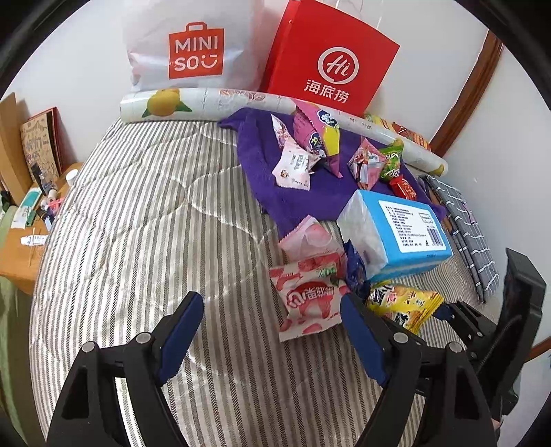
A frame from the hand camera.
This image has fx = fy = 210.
<question>Am I right that the red bag near (330, 65) is closer to the camera than the pink pack near (308, 303), or not? (yes/no)</question>
<answer>no</answer>
<question>Which is nearer to us in this shot, the red pack near (402, 187) or the pink-and-yellow bag near (318, 135)?</question>
<answer>pink-and-yellow bag</answer>
<question>Is the lemon-printed roll near (192, 105) more remote from the camera than the green pack near (390, 162)? (yes/no)</question>
<answer>no</answer>
<question>If you measured from the camera, would the striped bed near (145, 219) or the white pack near (294, 167) be closer?</question>
<answer>striped bed</answer>
<question>What distance separates the pink pack near (308, 303) from the pink-and-yellow bag near (318, 135)? Measure in mm. Just the number.</question>
<answer>208</answer>
